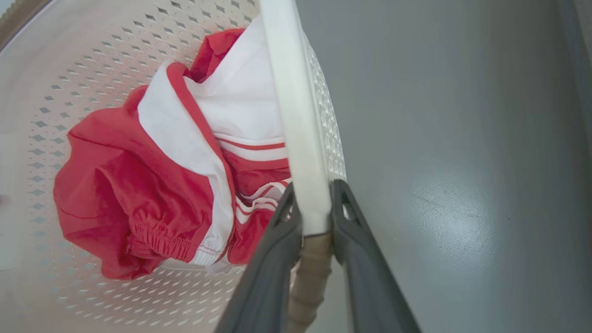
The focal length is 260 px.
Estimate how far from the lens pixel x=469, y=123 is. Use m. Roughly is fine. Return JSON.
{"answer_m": 0.20}

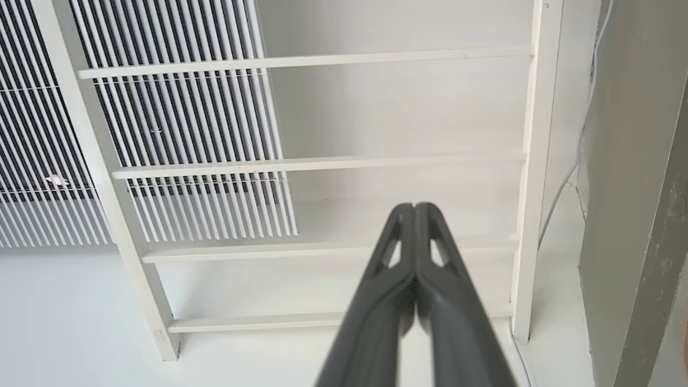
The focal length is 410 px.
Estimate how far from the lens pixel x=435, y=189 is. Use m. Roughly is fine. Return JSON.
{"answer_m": 1.08}

